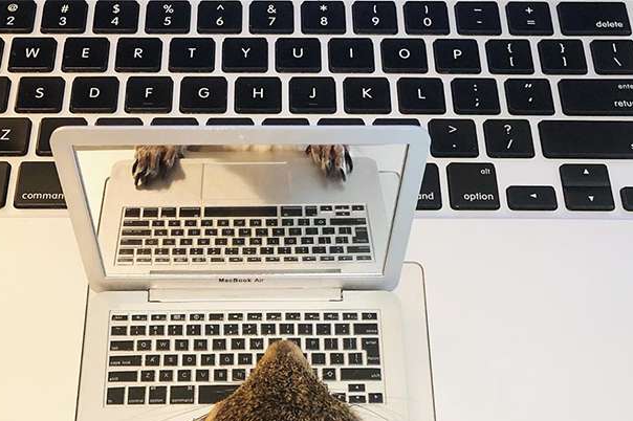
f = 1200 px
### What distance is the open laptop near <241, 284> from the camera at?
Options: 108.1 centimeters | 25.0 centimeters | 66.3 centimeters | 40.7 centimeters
40.7 centimeters

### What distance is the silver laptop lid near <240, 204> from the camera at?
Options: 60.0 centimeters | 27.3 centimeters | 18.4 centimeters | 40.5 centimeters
40.5 centimeters

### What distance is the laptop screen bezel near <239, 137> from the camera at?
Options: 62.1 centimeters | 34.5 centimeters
34.5 centimeters

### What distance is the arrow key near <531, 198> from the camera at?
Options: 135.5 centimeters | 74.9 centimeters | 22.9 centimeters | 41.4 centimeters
41.4 centimeters

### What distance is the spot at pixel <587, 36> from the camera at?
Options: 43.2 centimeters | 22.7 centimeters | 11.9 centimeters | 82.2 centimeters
43.2 centimeters

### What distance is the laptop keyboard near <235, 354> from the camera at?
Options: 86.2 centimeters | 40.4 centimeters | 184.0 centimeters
40.4 centimeters

